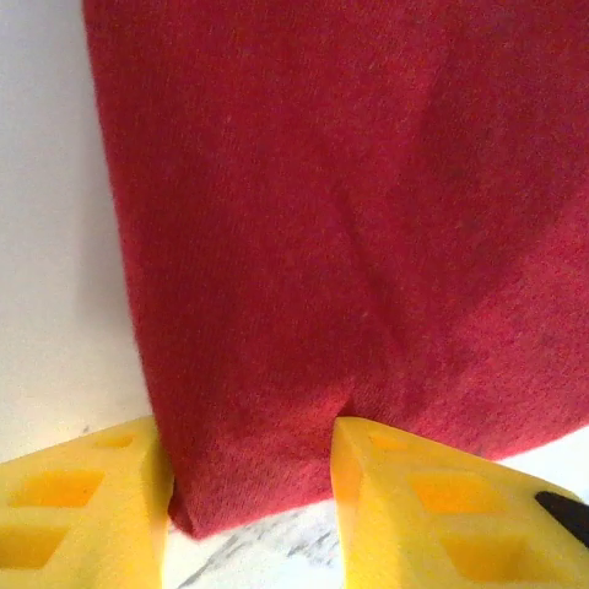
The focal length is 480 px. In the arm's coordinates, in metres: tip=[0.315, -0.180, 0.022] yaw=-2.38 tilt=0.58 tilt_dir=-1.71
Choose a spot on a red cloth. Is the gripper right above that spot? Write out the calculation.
Red cloth: at (379, 199)
Going straight down, the gripper lands at: (253, 442)
Error right in the image ≈ 0.029 m
Error up in the image ≈ 0.048 m
Image right, in the arm's axes = (cos(yaw), sin(yaw)) = (cos(-2.38), sin(-2.38)) = (-0.724, -0.690)
Image up, in the arm's axes = (-sin(yaw), cos(yaw)) = (0.690, -0.724)
Move = error right × image right + error up × image up = 0.029 × (-0.724, -0.690) + 0.048 × (0.690, -0.724) = (0.012, -0.055) m
New position = tip + move = (0.315, -0.180) + (0.012, -0.055) = (0.327, -0.235) m
Distance to move = √(0.012² + (-0.055)²) = 0.056 m
Lined up (within 0.02 m)? 0.056 ≥ 0.02, so no
